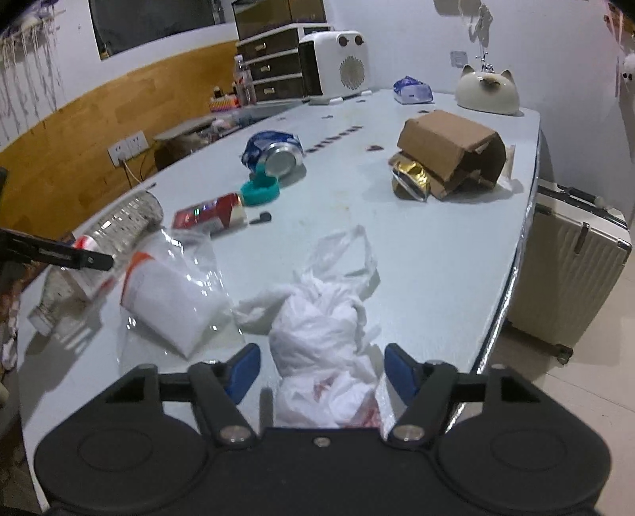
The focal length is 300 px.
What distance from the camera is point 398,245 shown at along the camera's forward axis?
0.827ft

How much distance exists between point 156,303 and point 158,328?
0.77 inches

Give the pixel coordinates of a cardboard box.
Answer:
(449,147)

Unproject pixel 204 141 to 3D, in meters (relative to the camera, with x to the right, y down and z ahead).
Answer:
(-0.413, -0.464, 0.879)

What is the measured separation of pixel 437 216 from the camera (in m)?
0.275

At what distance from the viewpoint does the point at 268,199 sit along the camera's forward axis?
35.1cm

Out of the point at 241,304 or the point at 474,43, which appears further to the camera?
the point at 474,43

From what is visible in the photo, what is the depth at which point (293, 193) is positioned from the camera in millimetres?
360

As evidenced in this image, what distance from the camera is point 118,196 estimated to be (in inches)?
38.19

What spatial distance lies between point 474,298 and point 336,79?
801 millimetres

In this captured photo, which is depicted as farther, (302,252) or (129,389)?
(302,252)

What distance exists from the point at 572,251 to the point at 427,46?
0.764 metres

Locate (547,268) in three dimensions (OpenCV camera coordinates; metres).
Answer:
(0.650, -0.022, 0.682)

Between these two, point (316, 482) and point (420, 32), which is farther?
point (420, 32)

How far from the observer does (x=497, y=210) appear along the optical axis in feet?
0.884

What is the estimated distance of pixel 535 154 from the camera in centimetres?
37.1

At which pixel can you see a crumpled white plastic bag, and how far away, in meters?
(322, 330), 0.130 meters

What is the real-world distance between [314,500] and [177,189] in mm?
533

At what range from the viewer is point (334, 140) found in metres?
0.497
